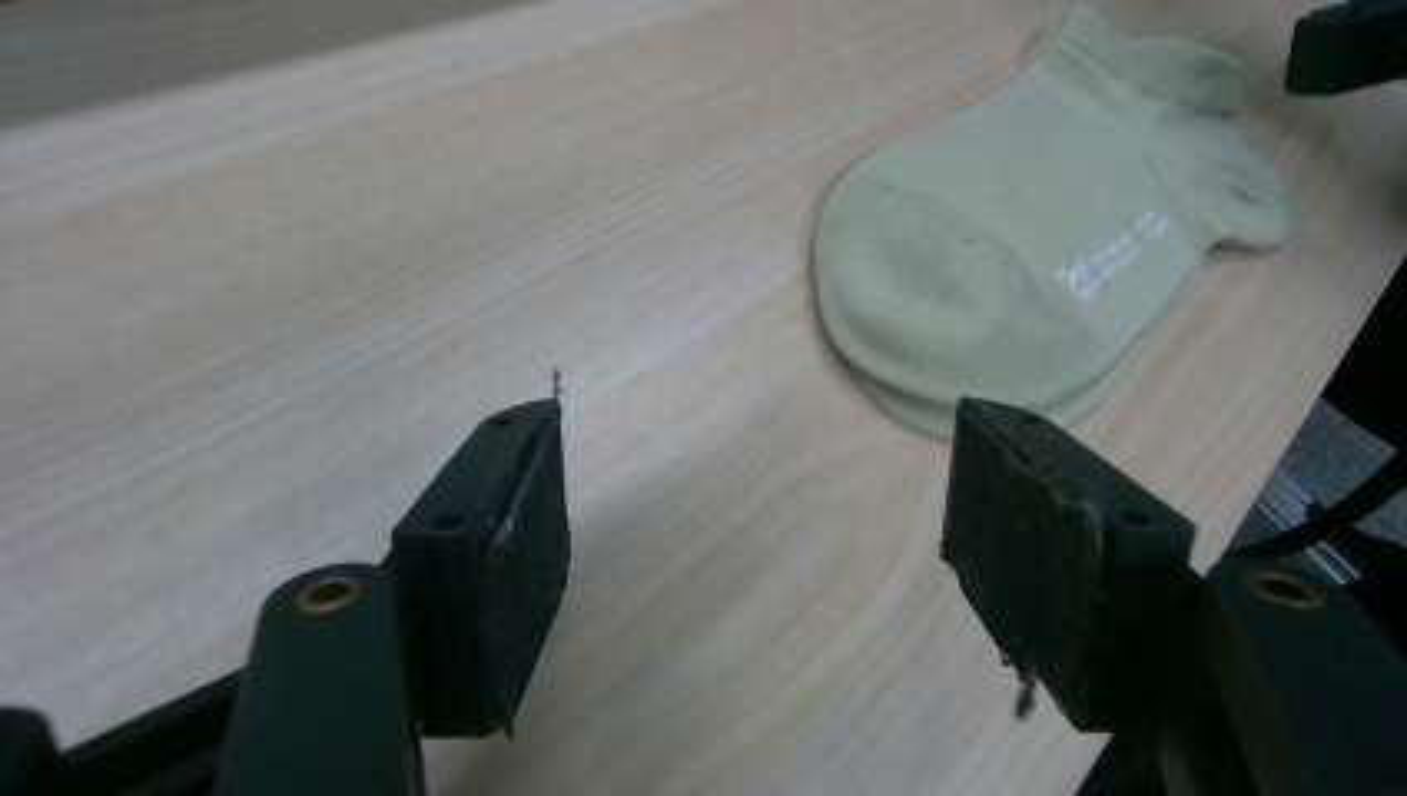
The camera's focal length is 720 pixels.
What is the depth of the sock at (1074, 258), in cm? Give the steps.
Physical size ≈ 8.4 cm
Opposite edges: (970, 111), (1137, 347)
Size in pixels = √((1137 − 970)² + (347 − 111)²) = 289 px
Depth = focal length × physical size / size in pixels = 720 × 8.4 / 289 = 20.9 cm
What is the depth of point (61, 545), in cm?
10.3
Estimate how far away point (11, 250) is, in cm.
12.0
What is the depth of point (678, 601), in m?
0.125
